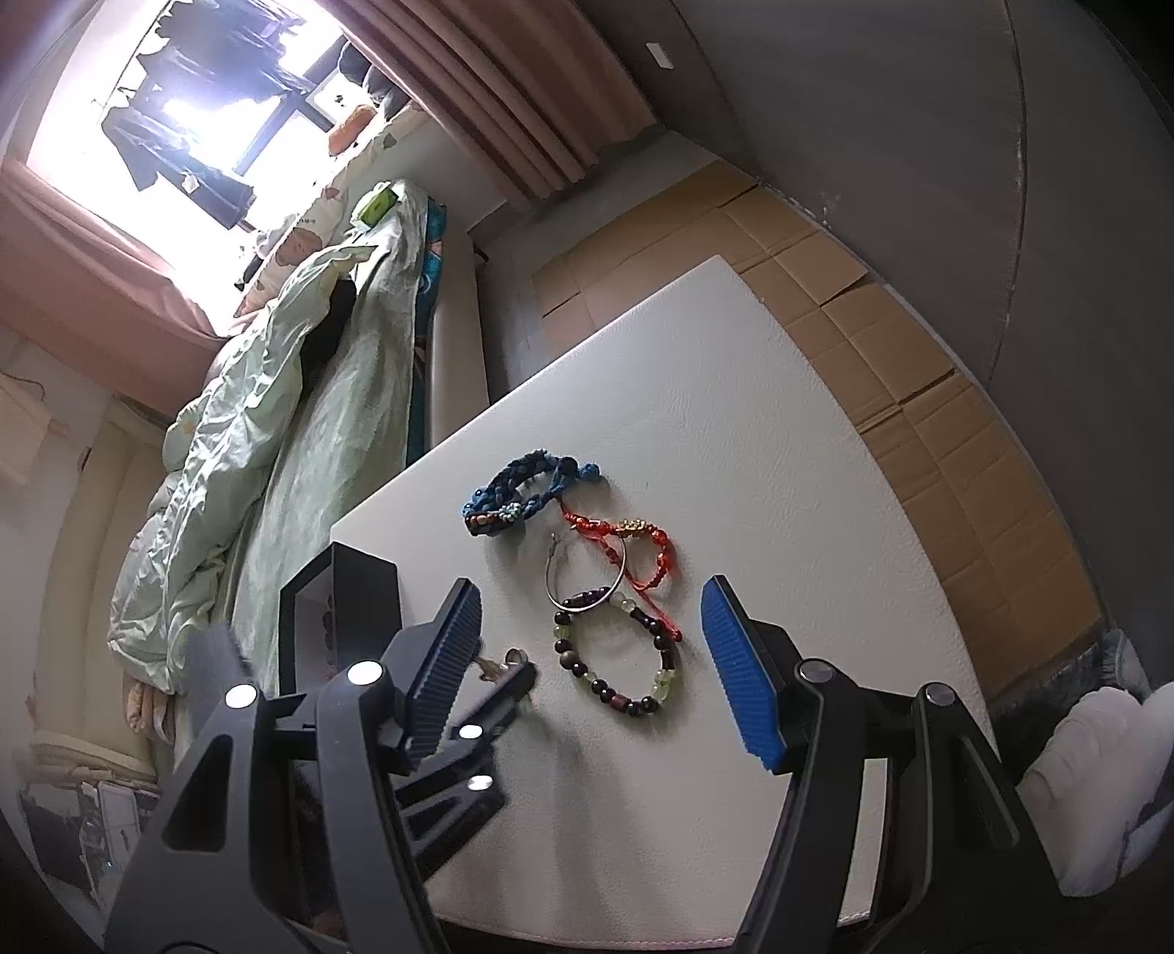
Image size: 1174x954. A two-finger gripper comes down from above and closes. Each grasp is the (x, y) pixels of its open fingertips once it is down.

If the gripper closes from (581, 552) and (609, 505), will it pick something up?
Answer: Yes

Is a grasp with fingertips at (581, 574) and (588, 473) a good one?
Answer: No

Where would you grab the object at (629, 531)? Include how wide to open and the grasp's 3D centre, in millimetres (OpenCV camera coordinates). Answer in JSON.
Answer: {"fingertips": [[599, 562], [611, 498]], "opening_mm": 36, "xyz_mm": [9, 31, 238]}

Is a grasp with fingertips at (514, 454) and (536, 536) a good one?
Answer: Yes

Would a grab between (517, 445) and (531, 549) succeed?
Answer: Yes

